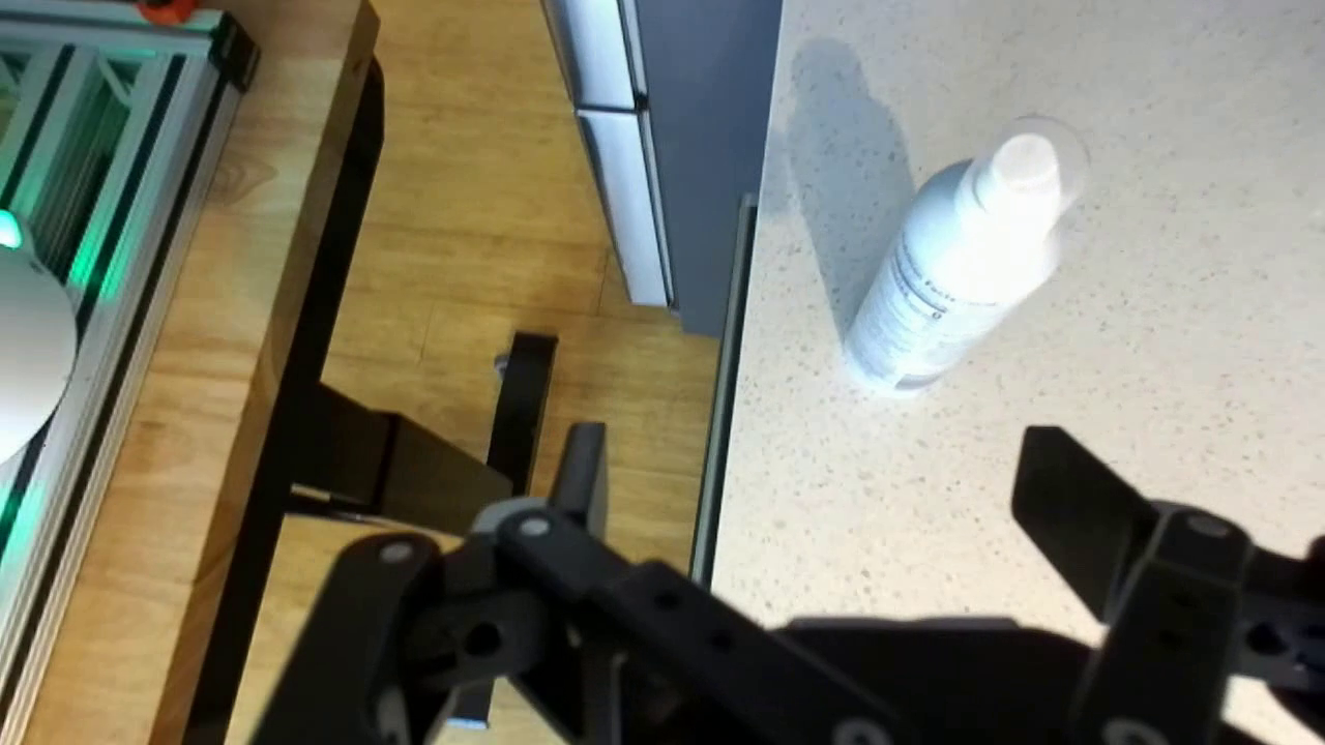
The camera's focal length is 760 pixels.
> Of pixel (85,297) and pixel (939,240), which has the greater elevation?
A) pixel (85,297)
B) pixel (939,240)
B) pixel (939,240)
